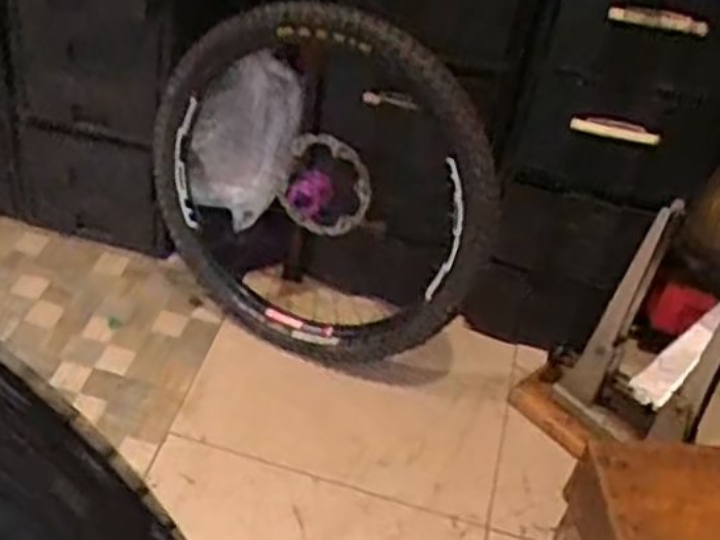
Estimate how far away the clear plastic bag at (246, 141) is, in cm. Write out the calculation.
Edges: (283, 60), (234, 231)
True size: about 35.4 cm
Size in the image = sqrt((283 - 234)^2 + (231 - 60)^2) = 178 px
Focal length: about 900 px
Distance from the camera = focal length * true size / size in the image = 900 * 35.4 / 178 = 179.0 cm
